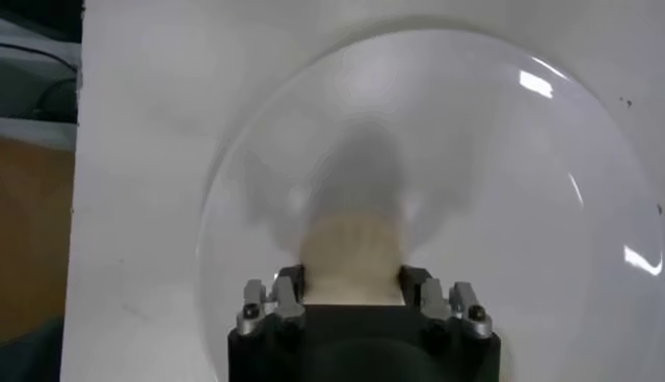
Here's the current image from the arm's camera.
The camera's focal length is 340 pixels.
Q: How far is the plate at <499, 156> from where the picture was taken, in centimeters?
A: 24.8 centimeters.
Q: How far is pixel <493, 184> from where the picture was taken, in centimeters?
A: 25.1 centimeters.
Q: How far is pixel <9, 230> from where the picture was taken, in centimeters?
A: 91.7 centimeters.
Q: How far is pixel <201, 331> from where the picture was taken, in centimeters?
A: 23.0 centimeters.
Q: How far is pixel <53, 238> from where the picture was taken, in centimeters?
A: 92.3 centimeters.
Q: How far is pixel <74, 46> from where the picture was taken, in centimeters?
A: 68.7 centimeters.
